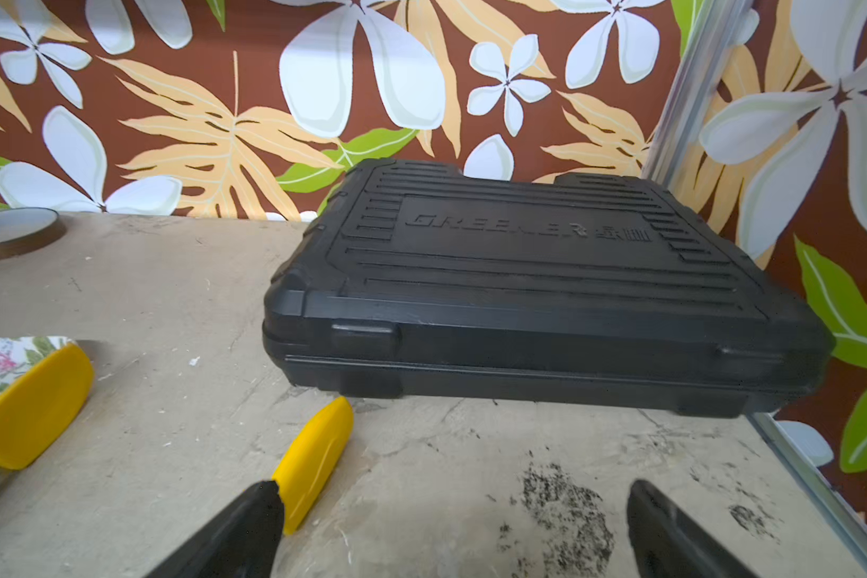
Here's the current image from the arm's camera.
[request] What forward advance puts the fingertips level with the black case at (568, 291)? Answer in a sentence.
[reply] Projected onto the approach axis, the distance from the fingertips to the black case at (568, 291) comes to 0.150 m.
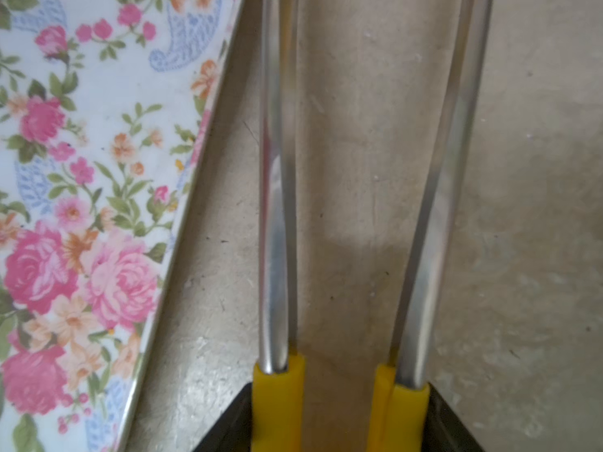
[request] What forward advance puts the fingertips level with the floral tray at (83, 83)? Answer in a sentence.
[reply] Projected onto the approach axis, the distance from the fingertips to the floral tray at (83, 83) comes to 0.059 m.
